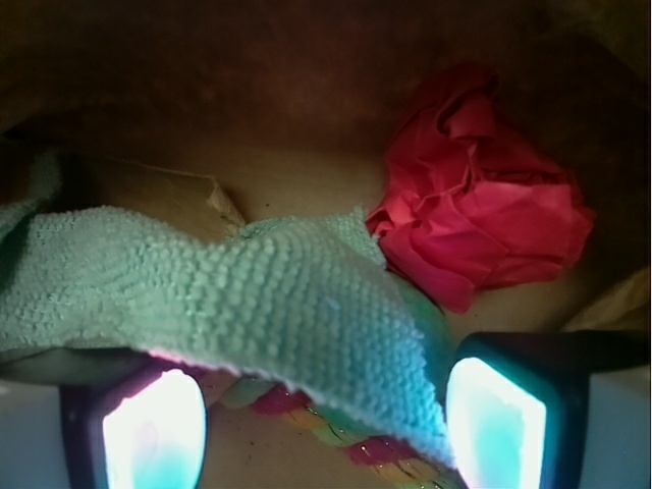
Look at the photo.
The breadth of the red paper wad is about 4.0cm.
